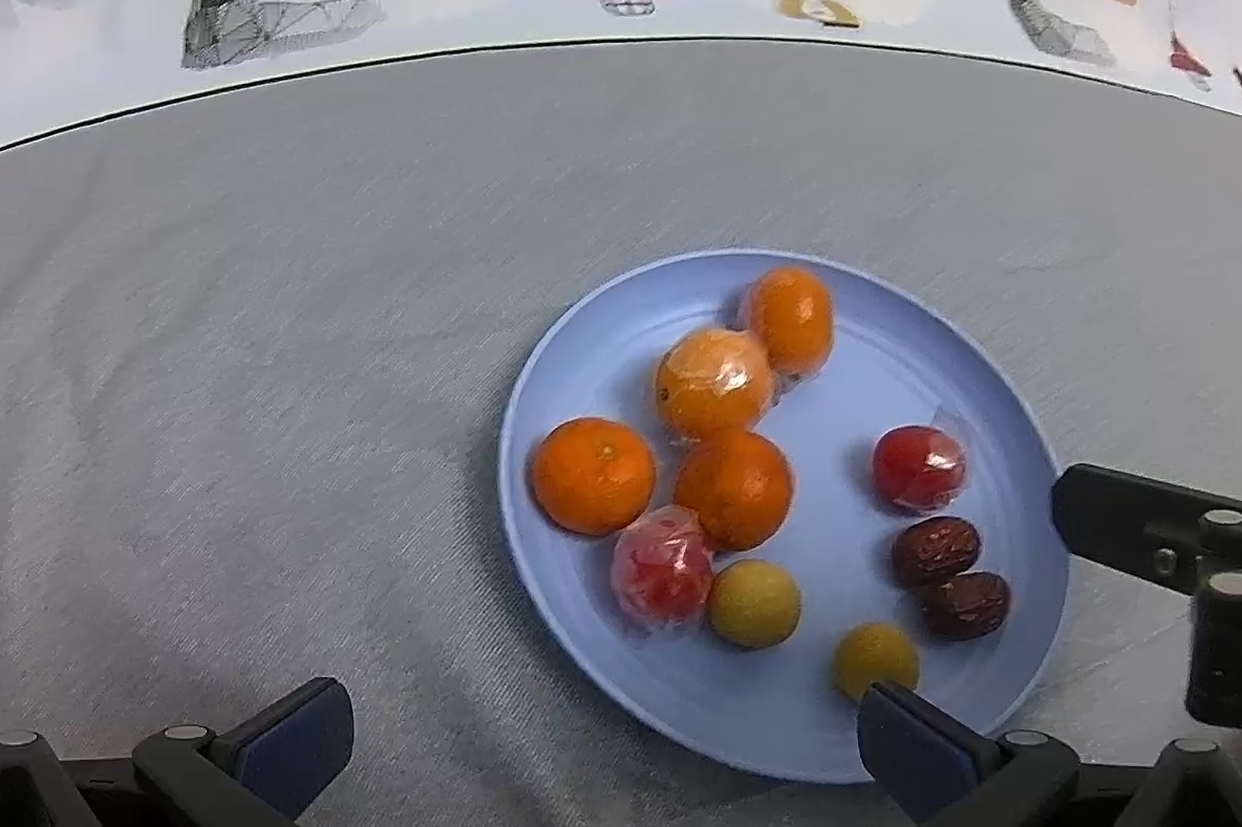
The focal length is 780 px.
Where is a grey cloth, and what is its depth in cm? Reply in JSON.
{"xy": [147, 400], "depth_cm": 25.7}
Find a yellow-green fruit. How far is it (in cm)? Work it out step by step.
Location: (752, 594)
Opposite edges: (707, 604), (800, 604)
Size in the image = 800 - 707 = 93 px
Actual size ≈ 2.8 cm
Distance = focal length * actual size / size in the image = 780 * 2.8 / 93 = 23.5 cm
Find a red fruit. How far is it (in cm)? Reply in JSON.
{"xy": [916, 462], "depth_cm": 25.0}
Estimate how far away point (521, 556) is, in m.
0.219
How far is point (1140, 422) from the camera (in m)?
0.304
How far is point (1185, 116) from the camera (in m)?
0.502
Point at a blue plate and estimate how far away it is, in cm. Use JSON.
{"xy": [770, 713], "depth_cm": 22.3}
